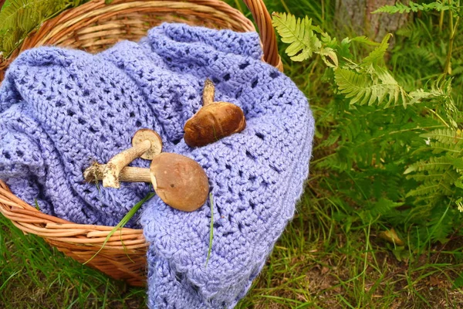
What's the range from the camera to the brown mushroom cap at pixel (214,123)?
roughly 33.8 inches
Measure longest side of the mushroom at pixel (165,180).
roughly 5.6 inches
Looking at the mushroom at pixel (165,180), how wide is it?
roughly 2.1 inches
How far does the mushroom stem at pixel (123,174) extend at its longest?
roughly 3.2 inches
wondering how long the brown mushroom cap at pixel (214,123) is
roughly 3.2 inches
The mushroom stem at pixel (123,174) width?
roughly 0.6 inches
